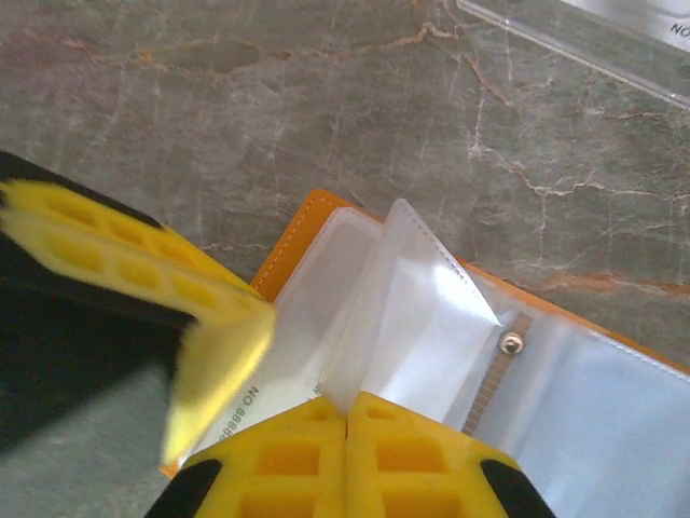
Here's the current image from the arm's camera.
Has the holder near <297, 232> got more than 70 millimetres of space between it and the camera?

yes

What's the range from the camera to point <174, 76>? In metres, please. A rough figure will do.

0.18 metres

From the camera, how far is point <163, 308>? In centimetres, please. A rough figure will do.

8 centimetres

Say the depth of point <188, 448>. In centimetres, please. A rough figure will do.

9 centimetres

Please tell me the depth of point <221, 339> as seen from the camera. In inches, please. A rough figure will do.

3 inches

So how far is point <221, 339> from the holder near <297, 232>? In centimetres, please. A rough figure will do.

7 centimetres

